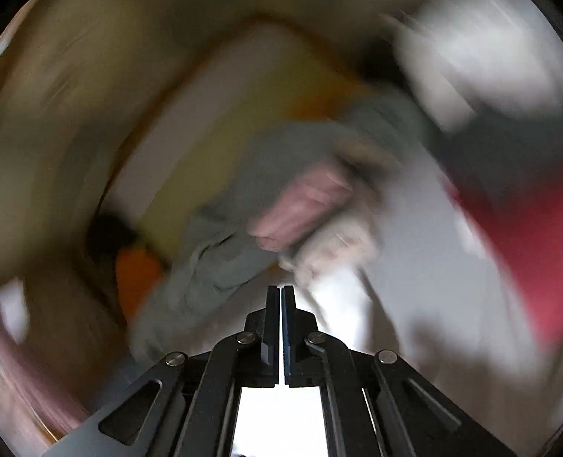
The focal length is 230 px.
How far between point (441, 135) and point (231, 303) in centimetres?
58.8

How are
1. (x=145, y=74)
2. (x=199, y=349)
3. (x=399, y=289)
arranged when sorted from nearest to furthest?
(x=399, y=289) < (x=199, y=349) < (x=145, y=74)

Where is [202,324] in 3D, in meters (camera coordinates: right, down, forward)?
(-0.247, 0.298, 0.637)

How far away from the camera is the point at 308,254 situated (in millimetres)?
335

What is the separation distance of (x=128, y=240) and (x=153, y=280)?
0.298m

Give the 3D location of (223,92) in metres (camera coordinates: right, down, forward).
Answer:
(-0.296, -0.700, 0.994)

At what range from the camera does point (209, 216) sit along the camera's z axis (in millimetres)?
1034

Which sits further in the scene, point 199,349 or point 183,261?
point 183,261

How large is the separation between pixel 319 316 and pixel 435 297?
0.494 feet

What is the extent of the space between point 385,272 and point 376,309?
0.044 metres

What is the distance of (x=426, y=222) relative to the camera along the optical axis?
21.3 cm

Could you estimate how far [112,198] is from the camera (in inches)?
43.37

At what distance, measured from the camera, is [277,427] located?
157 millimetres

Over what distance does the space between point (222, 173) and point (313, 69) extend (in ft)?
2.418

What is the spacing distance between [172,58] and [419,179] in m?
1.049

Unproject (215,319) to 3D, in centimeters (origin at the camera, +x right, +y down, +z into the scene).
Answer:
(-18.6, 25.4, 58.6)

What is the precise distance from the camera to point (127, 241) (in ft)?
3.670

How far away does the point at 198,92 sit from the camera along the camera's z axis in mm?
984

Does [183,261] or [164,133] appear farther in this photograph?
[164,133]

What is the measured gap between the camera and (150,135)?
102.7 centimetres

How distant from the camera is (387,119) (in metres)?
0.417

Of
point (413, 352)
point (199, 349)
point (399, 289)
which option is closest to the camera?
point (413, 352)

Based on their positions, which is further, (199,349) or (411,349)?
(199,349)
